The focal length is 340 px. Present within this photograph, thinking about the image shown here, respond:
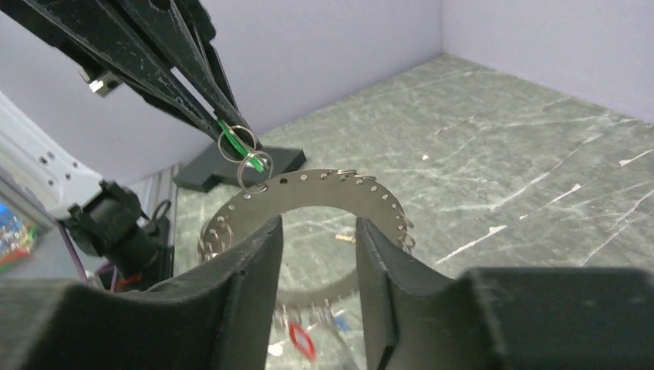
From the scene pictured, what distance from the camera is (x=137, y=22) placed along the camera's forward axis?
141mm

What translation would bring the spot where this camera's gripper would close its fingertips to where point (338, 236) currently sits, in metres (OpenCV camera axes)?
(0.013, 0.055, 0.317)

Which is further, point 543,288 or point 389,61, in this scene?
point 389,61

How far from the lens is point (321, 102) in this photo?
0.813 metres

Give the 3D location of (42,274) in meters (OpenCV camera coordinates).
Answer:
(-0.524, 0.163, 0.595)

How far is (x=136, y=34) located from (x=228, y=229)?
3.93 inches

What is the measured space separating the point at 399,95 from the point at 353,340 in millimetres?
530

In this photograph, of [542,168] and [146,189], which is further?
[146,189]

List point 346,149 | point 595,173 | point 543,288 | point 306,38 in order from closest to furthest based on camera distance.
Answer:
point 543,288 < point 595,173 < point 346,149 < point 306,38

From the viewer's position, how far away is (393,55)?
2.676 feet

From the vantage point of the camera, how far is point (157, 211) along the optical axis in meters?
0.602

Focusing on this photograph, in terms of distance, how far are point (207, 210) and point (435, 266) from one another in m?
0.412

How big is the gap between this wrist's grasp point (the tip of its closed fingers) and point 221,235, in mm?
59

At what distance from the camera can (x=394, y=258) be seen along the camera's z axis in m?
0.093

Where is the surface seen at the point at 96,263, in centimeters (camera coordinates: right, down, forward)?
(-40.9, 13.8, 57.2)

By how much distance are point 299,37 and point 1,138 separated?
0.527 meters

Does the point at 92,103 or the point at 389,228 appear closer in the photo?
the point at 389,228

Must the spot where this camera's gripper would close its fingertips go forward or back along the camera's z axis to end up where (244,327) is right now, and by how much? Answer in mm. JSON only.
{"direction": "back", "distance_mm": 67}

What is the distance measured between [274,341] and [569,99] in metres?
0.582

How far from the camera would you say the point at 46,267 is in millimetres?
605

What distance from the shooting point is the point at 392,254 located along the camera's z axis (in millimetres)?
96

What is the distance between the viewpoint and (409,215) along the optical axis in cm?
45.8

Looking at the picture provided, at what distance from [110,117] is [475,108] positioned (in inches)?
28.13

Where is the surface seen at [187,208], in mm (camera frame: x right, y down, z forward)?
(-276, 47, 631)

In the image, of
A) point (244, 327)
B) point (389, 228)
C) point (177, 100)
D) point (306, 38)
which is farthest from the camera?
point (306, 38)

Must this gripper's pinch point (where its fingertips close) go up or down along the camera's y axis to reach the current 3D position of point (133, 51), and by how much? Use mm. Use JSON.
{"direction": "up", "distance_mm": 76}

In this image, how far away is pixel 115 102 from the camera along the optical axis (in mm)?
664
